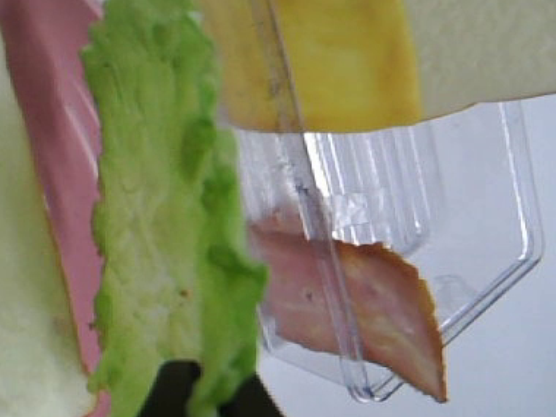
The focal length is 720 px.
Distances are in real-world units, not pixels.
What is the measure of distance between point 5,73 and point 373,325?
0.427ft

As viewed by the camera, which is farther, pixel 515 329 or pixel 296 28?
pixel 515 329

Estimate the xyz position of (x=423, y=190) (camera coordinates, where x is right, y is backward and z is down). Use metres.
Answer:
(0.069, -0.356, -0.008)

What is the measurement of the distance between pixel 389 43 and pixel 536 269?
0.286 meters

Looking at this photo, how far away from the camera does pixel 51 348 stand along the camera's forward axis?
183mm

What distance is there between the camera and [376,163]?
0.331 m

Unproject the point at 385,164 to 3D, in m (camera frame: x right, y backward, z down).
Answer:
(0.048, -0.335, -0.020)

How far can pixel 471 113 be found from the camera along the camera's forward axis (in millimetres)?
329

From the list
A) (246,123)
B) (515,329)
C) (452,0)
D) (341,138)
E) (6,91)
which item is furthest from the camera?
(515,329)

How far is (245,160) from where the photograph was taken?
9.73 inches

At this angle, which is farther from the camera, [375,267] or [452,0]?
[452,0]

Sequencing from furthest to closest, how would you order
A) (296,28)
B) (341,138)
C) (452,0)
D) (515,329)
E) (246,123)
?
(515,329) → (341,138) → (452,0) → (246,123) → (296,28)

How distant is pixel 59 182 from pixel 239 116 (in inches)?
2.59

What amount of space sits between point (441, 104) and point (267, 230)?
0.102m

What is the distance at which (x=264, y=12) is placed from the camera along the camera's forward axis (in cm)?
21.2

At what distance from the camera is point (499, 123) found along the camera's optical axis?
1.048 ft

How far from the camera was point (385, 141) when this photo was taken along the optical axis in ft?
1.099

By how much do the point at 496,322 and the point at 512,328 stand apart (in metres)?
0.018

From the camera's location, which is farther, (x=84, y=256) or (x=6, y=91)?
(x=84, y=256)

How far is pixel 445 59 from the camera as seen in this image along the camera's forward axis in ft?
0.979

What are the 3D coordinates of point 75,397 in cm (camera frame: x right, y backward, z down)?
(-5.4, -18.9, 5.1)

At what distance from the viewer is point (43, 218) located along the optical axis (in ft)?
0.598

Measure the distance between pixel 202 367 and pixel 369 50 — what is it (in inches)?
4.67
